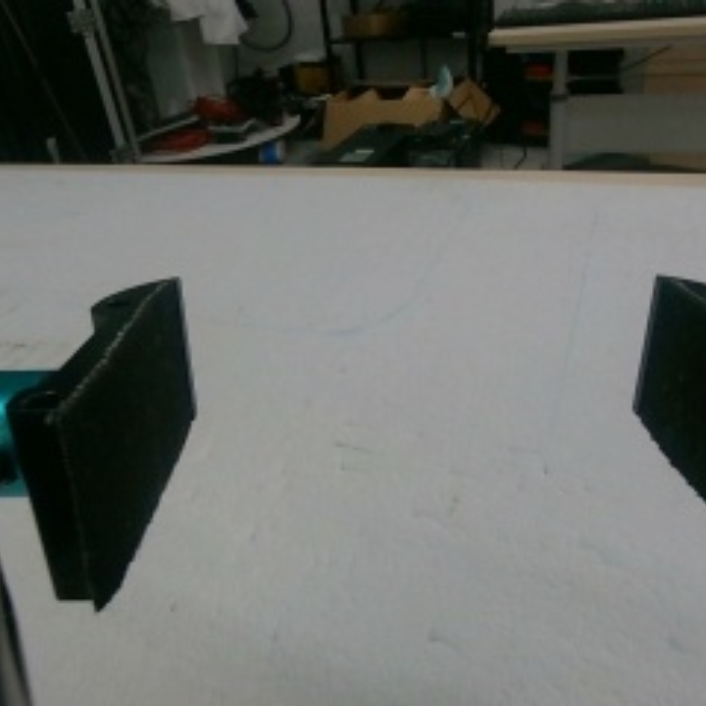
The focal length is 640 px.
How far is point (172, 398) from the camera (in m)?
0.10
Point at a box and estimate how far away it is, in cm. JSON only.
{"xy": [363, 107], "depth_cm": 244.0}
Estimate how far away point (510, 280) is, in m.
0.29
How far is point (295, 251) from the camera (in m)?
0.35
